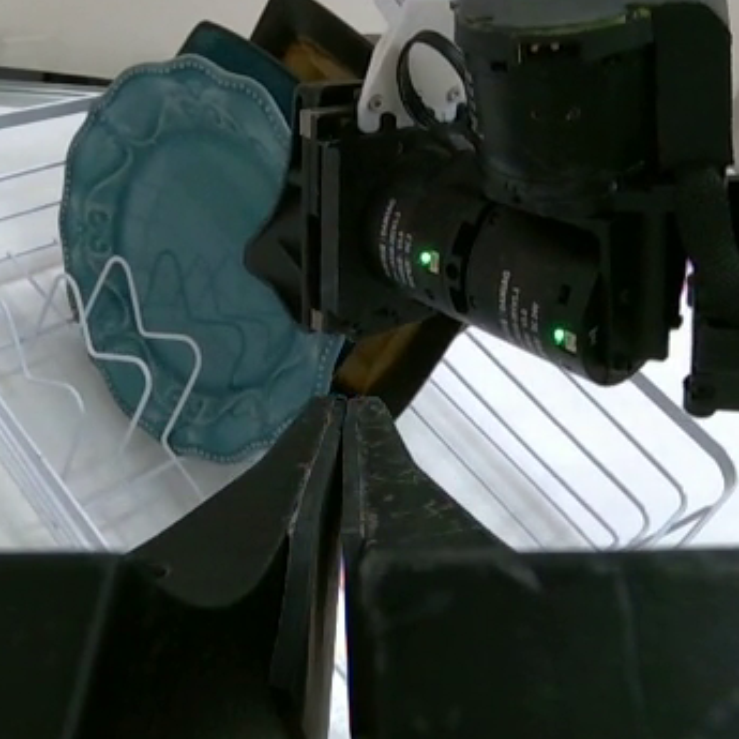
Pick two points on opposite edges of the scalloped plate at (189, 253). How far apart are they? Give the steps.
Actual size ≈ 21.5 cm
Opposite edges: (156, 62), (233, 461)
Size in pixels = √((233 - 156)² + (461 - 62)²) = 406 px
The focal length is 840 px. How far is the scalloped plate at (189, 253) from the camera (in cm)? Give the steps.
Depth = focal length × actual size / size in pixels = 840 × 21.5 / 406 = 44.5 cm
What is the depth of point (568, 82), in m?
0.21
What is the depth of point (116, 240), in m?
0.46
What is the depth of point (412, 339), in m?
0.44
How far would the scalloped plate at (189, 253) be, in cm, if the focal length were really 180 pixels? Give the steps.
Depth = focal length × actual size / size in pixels = 180 × 21.5 / 406 = 9.5 cm
